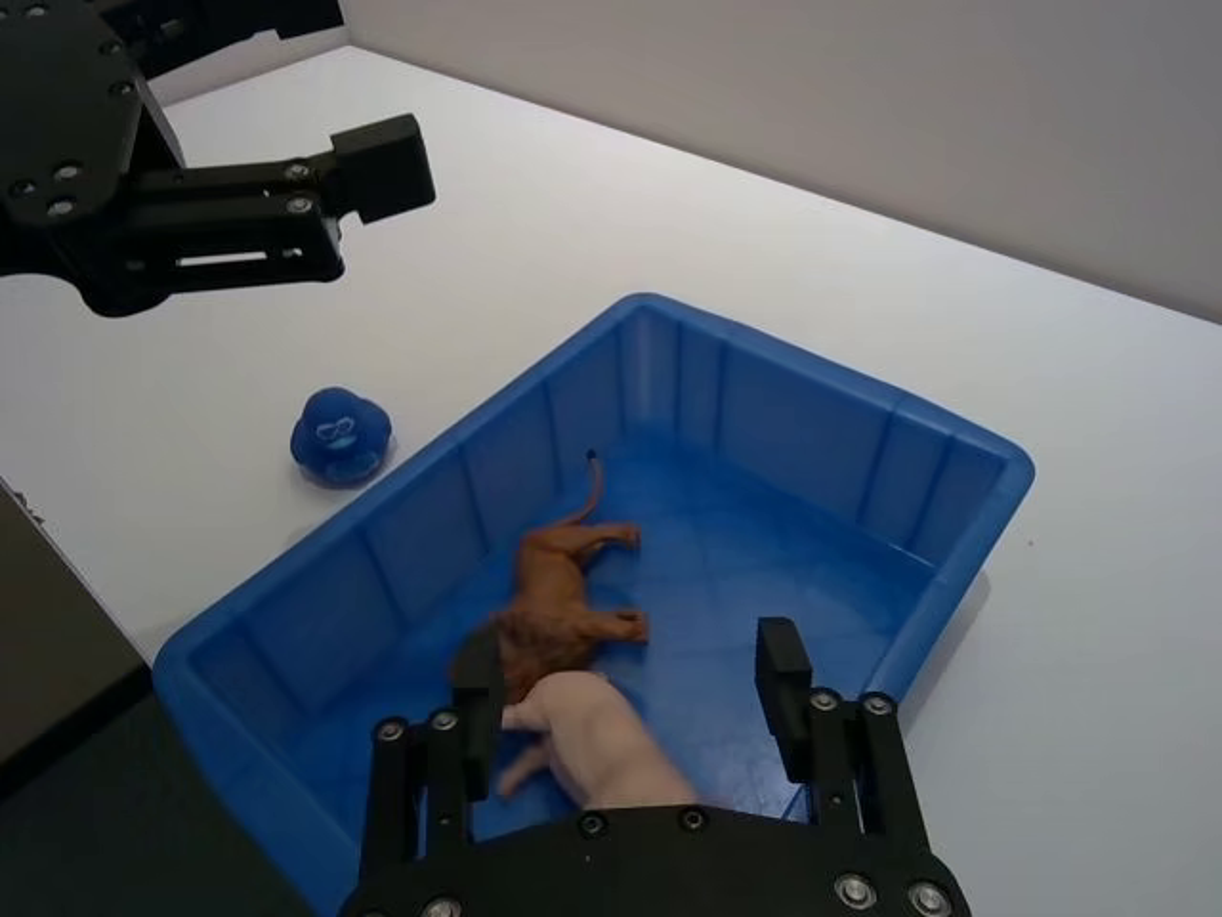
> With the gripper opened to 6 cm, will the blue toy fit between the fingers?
yes
